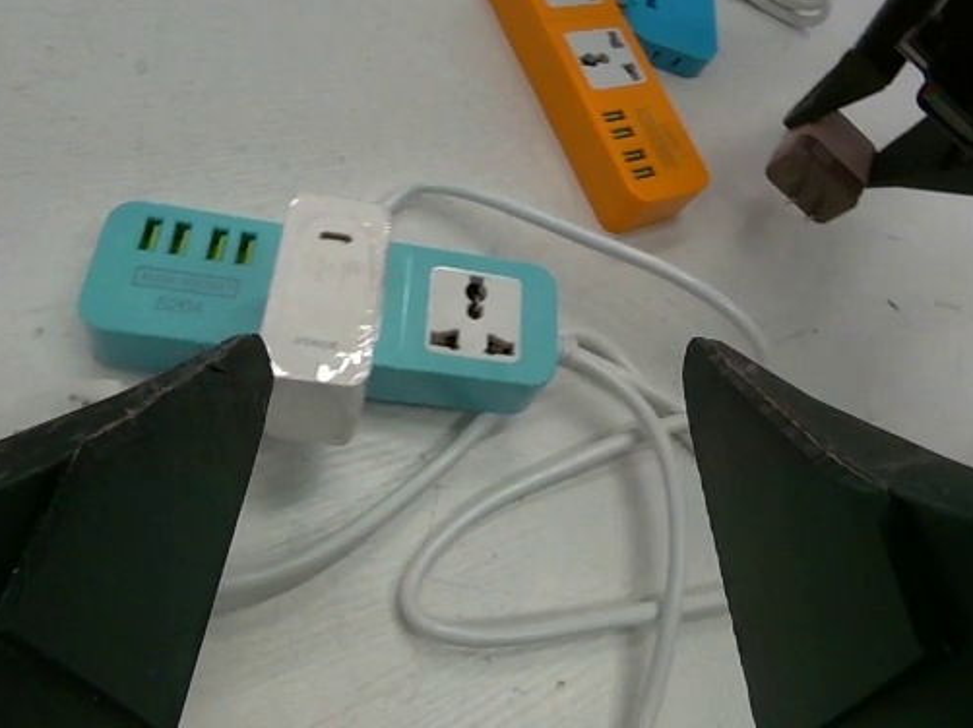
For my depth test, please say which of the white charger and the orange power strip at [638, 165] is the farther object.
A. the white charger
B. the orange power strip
B. the orange power strip
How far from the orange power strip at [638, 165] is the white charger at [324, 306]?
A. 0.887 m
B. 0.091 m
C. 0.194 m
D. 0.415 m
C. 0.194 m
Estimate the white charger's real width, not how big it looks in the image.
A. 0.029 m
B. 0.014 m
A. 0.029 m
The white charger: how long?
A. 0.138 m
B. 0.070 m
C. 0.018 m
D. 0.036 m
B. 0.070 m
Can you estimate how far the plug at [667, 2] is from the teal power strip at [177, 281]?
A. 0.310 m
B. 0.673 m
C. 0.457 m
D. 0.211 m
A. 0.310 m
